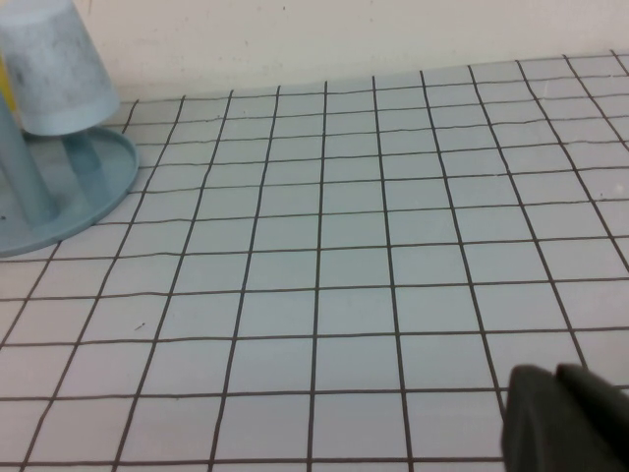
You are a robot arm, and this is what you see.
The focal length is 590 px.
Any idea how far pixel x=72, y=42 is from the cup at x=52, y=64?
2.0 centimeters
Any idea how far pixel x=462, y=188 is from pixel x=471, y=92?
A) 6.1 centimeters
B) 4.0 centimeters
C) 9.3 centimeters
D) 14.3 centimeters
D)
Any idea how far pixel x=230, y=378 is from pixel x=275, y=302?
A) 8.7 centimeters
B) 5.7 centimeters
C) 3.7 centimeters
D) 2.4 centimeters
B)
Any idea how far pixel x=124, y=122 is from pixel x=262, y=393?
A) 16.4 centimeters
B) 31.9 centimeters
B)
